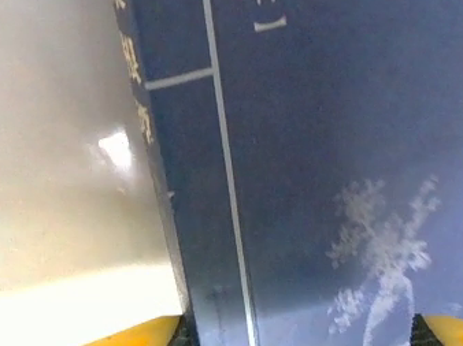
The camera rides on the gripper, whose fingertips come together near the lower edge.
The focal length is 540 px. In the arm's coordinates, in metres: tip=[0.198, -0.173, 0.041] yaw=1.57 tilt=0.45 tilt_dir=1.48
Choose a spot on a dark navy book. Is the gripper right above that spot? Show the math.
Dark navy book: pixel (339, 10)
Spot straight below the gripper: (296, 321)
Error right in the image ≈ 0.009 m
Error up in the image ≈ 0.055 m
Image right, in the arm's axes = (cos(yaw), sin(yaw)) = (cos(1.57), sin(1.57)) = (0.001, 1.000)
Image up, in the arm's axes = (-sin(yaw), cos(yaw)) = (-1.000, 0.001)
Move = error right × image right + error up × image up = 0.009 × (0.001, 1.000) + 0.055 × (-1.000, 0.001) = (-0.055, 0.009) m
Target = tip + move = (0.198, -0.173) + (-0.055, 0.009) = (0.143, -0.164) m
Distance to move = √((-0.055)² + 0.009²) = 0.056 m
Lined up (within 0.02 m)? 0.056 ≥ 0.02, so no
